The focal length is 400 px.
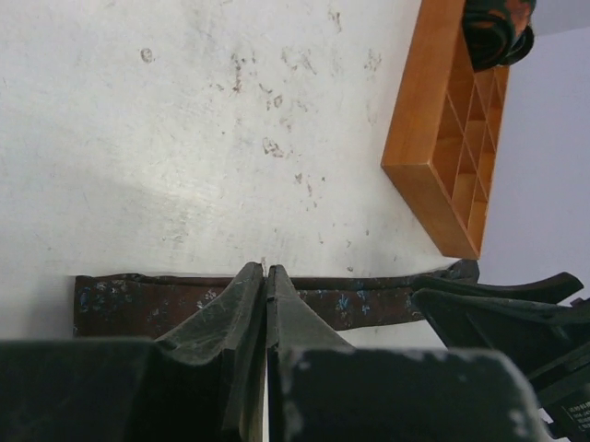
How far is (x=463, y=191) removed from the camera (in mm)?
516

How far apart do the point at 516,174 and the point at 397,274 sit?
50.7cm

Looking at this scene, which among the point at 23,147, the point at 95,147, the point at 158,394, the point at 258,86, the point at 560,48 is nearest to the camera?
the point at 158,394

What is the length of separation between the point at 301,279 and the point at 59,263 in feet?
0.574

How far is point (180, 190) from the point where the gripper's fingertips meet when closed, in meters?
0.084

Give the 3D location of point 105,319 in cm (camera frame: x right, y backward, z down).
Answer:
(-8.1, -16.6, 4.2)

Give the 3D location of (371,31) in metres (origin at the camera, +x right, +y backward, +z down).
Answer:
(0.071, -0.372, -0.175)

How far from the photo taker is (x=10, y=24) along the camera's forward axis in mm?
141

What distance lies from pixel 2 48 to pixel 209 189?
0.365 feet

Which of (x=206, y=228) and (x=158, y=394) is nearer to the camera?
(x=158, y=394)

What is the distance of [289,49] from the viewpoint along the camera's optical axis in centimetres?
27.5

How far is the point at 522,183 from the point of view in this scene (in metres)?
0.803

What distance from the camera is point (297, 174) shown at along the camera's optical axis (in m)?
0.290

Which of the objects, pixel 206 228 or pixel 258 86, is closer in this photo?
pixel 206 228

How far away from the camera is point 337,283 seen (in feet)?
1.087

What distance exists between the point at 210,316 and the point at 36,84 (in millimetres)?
124

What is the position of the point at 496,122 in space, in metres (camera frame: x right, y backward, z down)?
(0.302, -0.609, -0.149)

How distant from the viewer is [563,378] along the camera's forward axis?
0.255 meters

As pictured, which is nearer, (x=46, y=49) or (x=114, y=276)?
(x=46, y=49)

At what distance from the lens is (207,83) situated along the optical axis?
0.219 metres

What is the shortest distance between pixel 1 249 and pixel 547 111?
92.9cm

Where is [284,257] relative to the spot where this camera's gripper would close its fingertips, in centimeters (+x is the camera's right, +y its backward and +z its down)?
(0.3, -13.4, 0.7)

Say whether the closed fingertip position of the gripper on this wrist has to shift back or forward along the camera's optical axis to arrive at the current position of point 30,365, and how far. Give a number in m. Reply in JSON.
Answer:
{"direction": "back", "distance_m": 0.117}

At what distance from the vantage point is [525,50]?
0.547m

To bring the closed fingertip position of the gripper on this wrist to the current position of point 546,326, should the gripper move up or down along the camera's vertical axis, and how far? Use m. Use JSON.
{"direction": "down", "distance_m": 0.049}

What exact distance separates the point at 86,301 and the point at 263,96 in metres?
0.162

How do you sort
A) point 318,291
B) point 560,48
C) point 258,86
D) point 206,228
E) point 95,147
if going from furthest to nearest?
point 560,48
point 318,291
point 258,86
point 206,228
point 95,147
